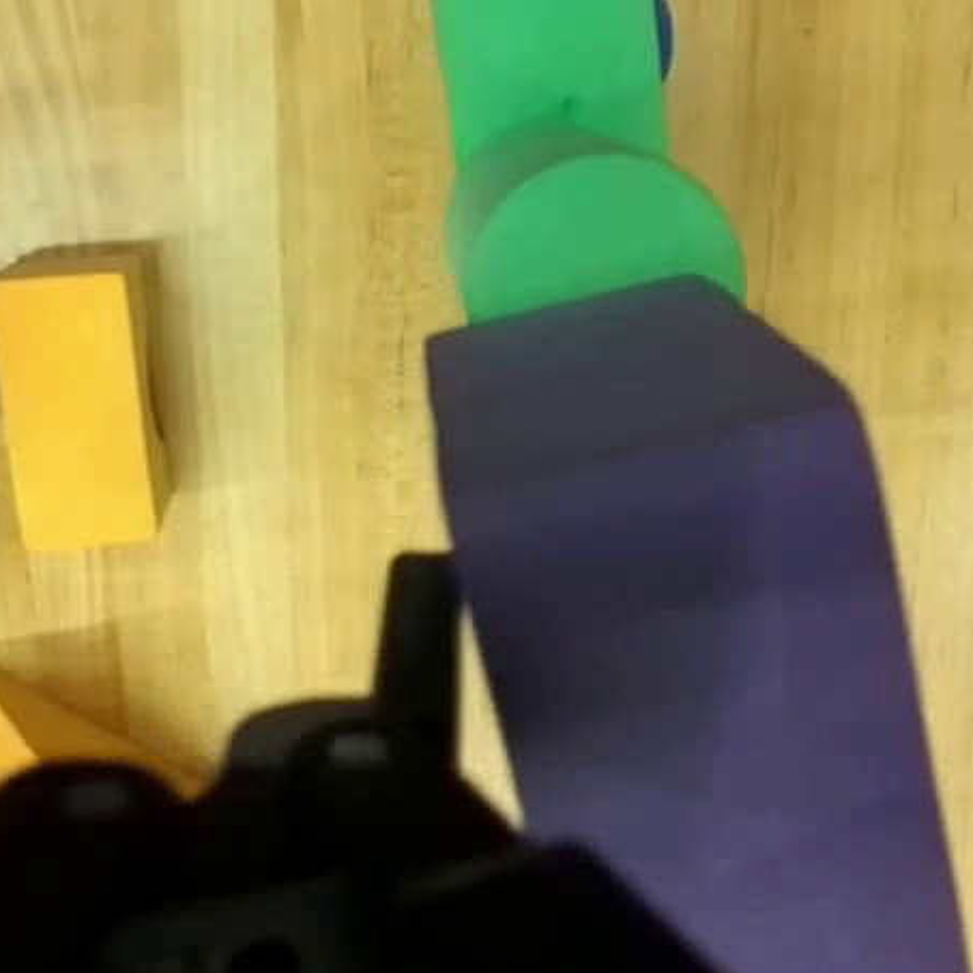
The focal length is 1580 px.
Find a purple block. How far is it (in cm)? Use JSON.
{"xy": [654, 445], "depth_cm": 14.0}
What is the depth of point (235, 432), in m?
0.473
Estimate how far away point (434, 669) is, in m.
0.134
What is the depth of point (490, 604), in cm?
14.1
